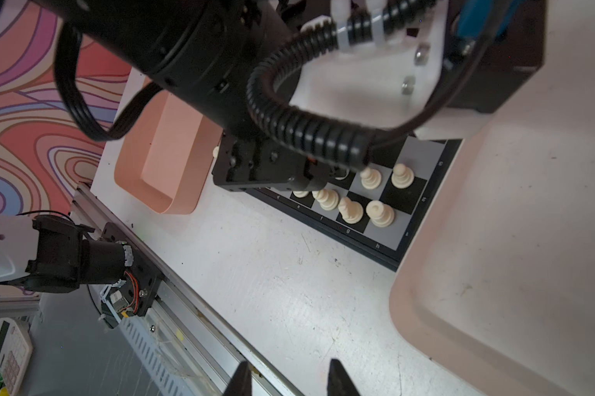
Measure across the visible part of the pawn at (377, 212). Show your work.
Real size ~ 2.4 cm
Edges: (366, 207), (393, 221)
Size in pixels = sqrt((393 - 366)**2 + (221 - 207)**2) = 30 px
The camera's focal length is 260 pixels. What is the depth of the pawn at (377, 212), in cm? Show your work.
Depth = focal length * real size / size in pixels = 260 * 2.4 / 30 = 20.8 cm
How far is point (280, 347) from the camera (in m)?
0.264
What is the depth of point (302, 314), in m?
0.256
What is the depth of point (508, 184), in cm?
18.4
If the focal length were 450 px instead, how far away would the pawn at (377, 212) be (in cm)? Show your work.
Depth = focal length * real size / size in pixels = 450 * 2.4 / 30 = 36.0 cm
